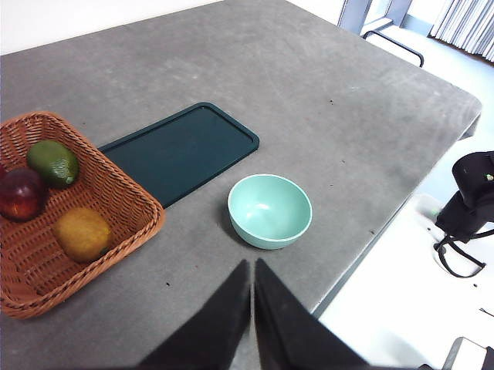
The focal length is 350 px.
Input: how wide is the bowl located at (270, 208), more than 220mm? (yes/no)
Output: No
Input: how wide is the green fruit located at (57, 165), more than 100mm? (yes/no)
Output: No
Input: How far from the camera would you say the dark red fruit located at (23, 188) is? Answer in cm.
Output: 43.2cm, roughly.
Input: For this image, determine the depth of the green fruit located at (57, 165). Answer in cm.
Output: Roughly 47.2cm.
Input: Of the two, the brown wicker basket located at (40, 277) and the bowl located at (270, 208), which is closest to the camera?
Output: The brown wicker basket is closer.
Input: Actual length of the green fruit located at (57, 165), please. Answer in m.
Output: It's 0.074m long.
